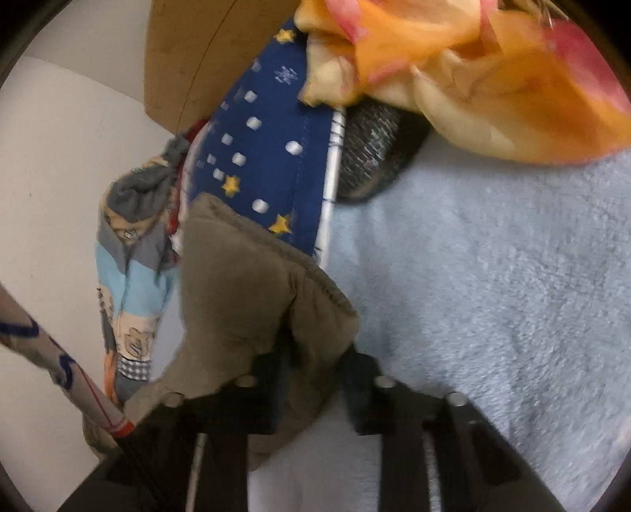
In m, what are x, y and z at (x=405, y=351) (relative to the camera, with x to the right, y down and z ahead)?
(0.044, 0.037, 0.105)

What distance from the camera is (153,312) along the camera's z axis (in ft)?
1.621

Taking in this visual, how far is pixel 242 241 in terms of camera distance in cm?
11.2

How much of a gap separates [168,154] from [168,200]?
0.424 feet

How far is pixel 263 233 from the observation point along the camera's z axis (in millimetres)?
116

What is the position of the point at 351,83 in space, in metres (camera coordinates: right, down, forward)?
(0.020, -0.094, 0.093)

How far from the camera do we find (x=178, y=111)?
1.834 feet

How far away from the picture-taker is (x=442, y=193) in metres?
0.106

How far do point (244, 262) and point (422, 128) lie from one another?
12.6cm

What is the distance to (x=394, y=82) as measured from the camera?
3.23 inches

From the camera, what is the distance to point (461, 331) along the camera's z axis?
0.280 ft

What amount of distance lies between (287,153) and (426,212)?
0.080m

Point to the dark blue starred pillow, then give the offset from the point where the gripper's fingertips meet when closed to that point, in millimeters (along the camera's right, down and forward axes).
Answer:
[268, 149], offset (-26, -107, -3)

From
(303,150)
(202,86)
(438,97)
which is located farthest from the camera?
(202,86)

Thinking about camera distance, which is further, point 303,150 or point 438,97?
point 303,150

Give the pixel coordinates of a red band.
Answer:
[122,429]

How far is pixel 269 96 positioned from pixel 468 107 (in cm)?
11.5

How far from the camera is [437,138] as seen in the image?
115mm

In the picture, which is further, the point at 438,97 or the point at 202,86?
the point at 202,86
